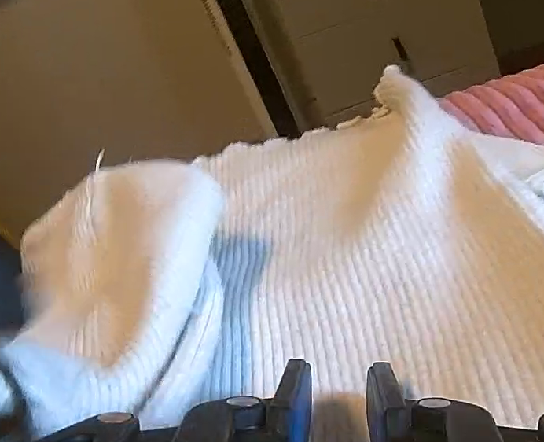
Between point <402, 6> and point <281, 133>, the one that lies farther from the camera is point <281, 133>.
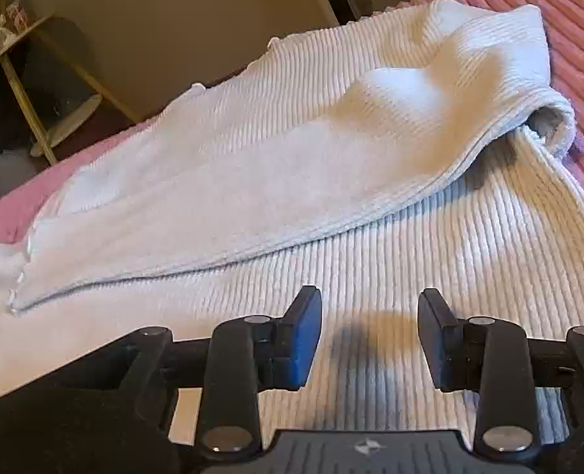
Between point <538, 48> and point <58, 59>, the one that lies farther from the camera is point <58, 59>.
